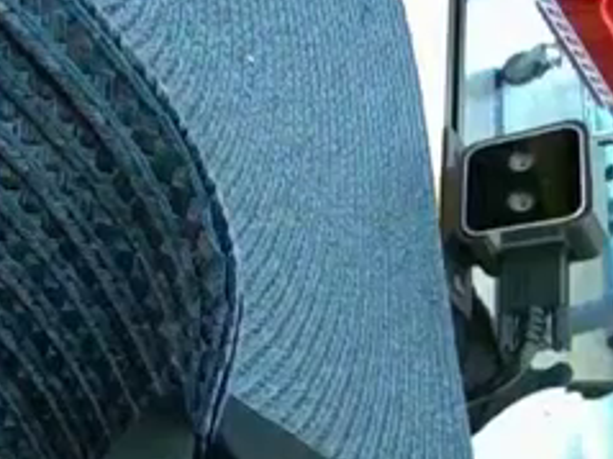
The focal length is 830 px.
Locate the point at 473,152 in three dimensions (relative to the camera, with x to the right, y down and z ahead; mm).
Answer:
(62, -29, 347)

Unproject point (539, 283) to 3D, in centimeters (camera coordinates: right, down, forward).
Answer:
(8.1, 2.0, 32.5)

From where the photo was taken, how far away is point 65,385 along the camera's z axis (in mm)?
113

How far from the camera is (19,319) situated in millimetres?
110

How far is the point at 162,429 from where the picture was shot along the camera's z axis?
8.8cm

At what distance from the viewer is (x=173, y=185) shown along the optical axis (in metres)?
0.109

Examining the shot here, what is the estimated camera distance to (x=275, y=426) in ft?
0.299

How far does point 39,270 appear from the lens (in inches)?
4.30

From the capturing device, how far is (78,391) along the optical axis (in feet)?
0.371

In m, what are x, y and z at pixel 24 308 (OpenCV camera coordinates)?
(-0.039, 0.011, 0.110)

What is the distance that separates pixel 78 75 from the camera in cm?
10.5

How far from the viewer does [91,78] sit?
10.6cm

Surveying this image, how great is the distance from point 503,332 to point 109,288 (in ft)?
0.790
